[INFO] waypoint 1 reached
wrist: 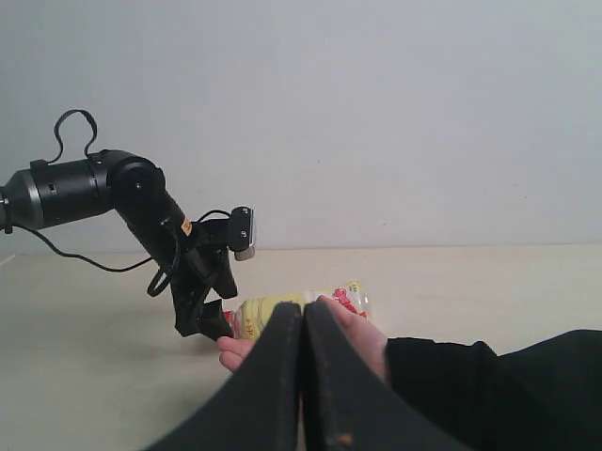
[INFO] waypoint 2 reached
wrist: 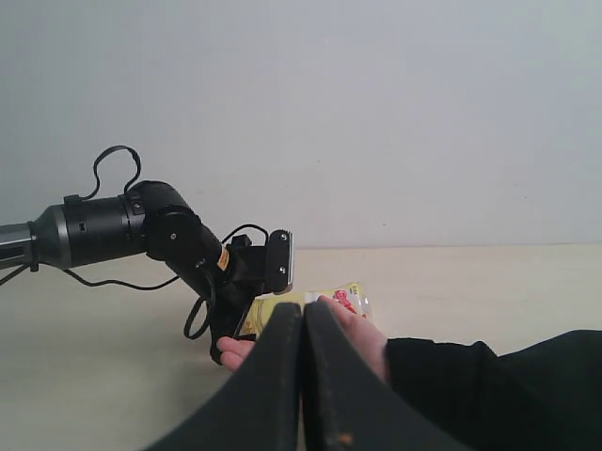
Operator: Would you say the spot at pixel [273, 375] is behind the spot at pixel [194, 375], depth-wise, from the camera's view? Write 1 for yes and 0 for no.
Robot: 0
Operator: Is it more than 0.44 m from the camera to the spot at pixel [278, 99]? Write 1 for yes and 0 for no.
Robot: 1
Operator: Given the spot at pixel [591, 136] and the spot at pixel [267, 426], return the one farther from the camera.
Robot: spot at pixel [591, 136]
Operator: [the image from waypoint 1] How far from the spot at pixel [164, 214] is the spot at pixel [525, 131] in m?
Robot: 0.509
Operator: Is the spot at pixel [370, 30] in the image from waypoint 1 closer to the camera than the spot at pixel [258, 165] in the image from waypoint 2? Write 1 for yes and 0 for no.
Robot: 1
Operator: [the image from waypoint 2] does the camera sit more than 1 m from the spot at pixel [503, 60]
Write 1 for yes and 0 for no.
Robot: 0
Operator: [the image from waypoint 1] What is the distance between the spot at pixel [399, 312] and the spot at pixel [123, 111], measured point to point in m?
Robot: 0.553
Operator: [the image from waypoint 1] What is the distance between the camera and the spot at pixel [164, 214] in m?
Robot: 0.475
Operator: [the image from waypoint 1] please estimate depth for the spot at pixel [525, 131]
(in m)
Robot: 0.664
